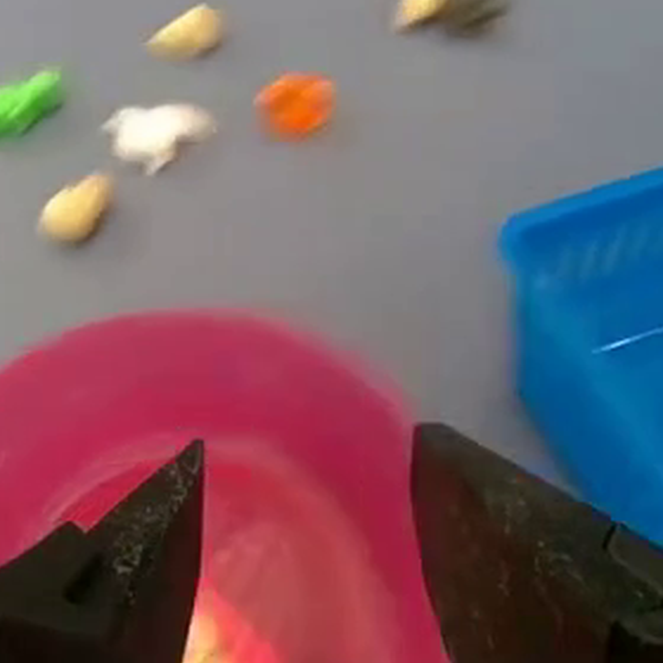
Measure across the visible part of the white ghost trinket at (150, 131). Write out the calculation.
Actual size ~ 3.3 cm
Edge pixels: (116, 156), (189, 105)
Size in pixels = sqrt((189 - 116)**2 + (156 - 105)**2) = 89 px
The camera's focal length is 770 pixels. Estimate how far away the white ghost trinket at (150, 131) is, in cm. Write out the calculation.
Distance from the camera = focal length * actual size / size in pixels = 770 * 3.3 / 89 = 28.6 cm
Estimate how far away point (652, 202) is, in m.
0.179
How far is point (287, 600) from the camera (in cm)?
18.1
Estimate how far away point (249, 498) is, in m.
0.197
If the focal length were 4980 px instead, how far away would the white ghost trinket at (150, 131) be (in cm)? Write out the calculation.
Distance from the camera = focal length * actual size / size in pixels = 4980 * 3.3 / 89 = 184.7 cm
